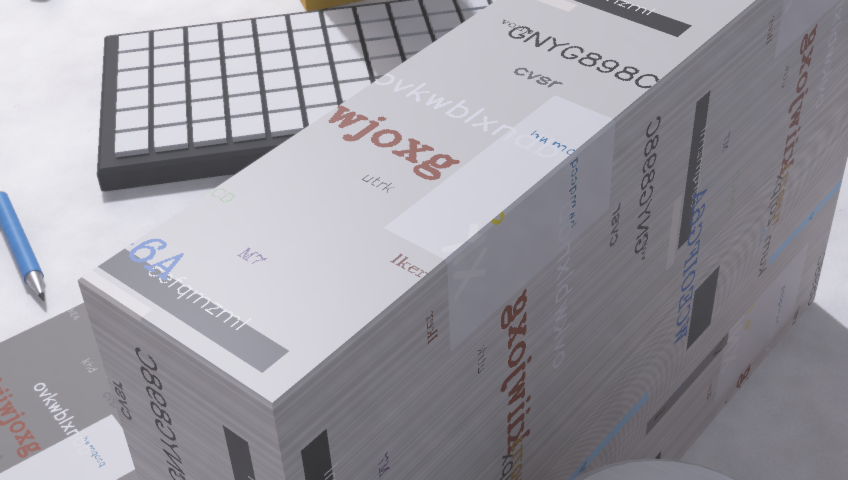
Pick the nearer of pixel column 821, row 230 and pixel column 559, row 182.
Pixel column 559, row 182.

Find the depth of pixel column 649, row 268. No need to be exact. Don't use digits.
Thirty-five centimetres.

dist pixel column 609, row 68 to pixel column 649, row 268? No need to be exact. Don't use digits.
Seven centimetres.

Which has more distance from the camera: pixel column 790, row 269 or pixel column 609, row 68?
Pixel column 790, row 269.

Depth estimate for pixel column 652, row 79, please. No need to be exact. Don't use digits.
Thirty centimetres.

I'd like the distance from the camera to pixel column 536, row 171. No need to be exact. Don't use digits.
Twenty-eight centimetres.

